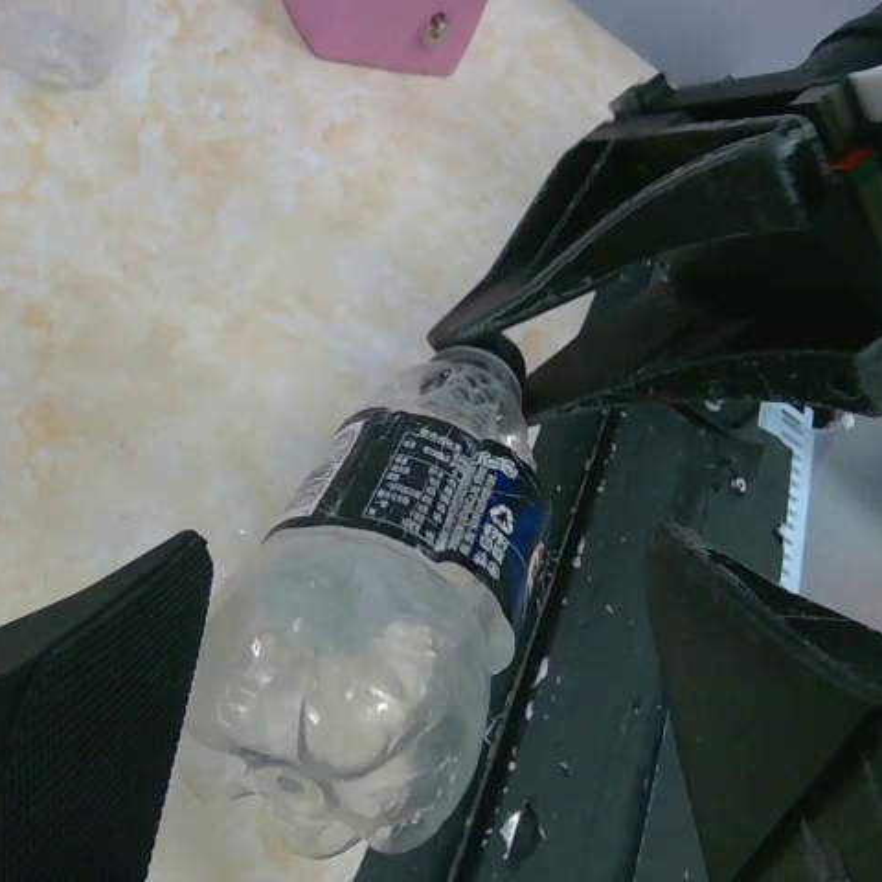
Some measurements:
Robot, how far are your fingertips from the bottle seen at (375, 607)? about 1.6 cm
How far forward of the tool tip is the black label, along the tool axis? about 2.0 cm
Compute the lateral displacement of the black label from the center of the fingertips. left by 0.1 cm
